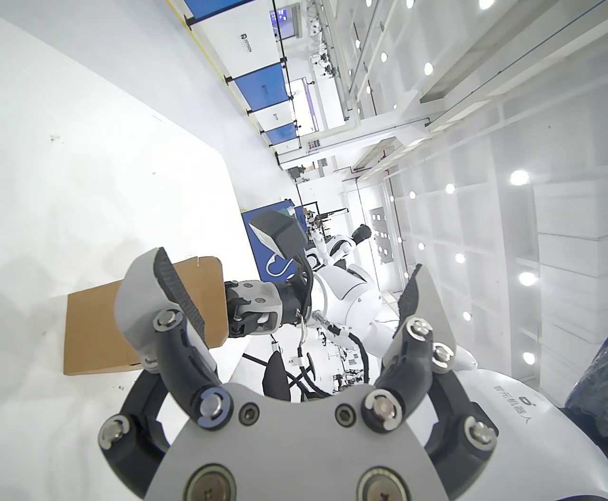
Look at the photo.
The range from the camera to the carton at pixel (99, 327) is 0.2 m.
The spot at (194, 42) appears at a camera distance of 2.8 m.
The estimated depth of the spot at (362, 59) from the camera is 5.4 m.
